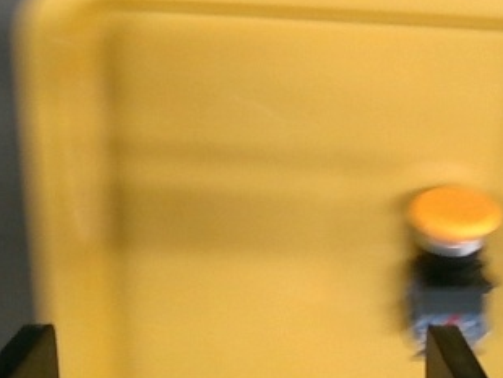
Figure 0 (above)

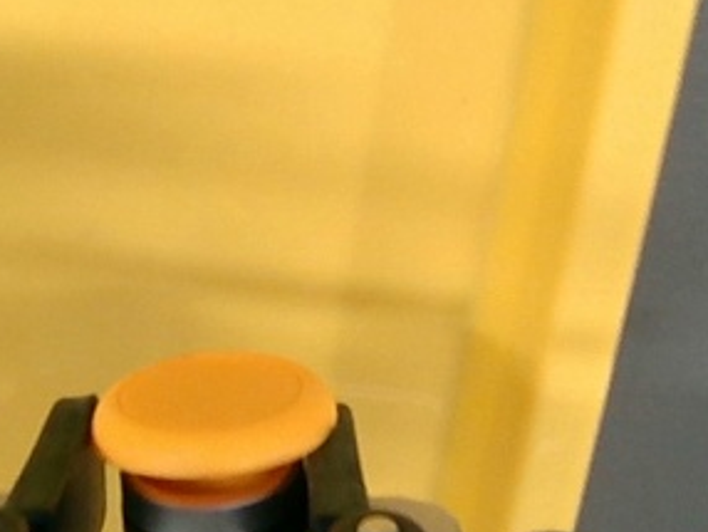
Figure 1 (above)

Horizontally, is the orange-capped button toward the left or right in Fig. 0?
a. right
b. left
a
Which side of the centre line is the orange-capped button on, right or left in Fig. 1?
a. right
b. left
b
